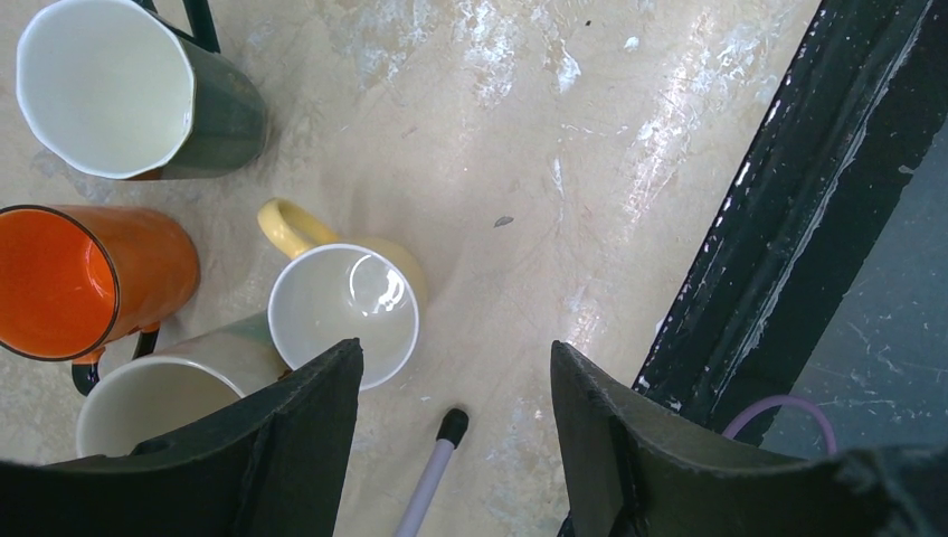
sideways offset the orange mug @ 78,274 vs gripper Left by 275 mm
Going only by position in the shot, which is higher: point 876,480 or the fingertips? The fingertips
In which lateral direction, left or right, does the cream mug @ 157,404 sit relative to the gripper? Left
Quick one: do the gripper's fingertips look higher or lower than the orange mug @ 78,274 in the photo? Lower
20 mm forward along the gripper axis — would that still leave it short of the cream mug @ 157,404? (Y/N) Y
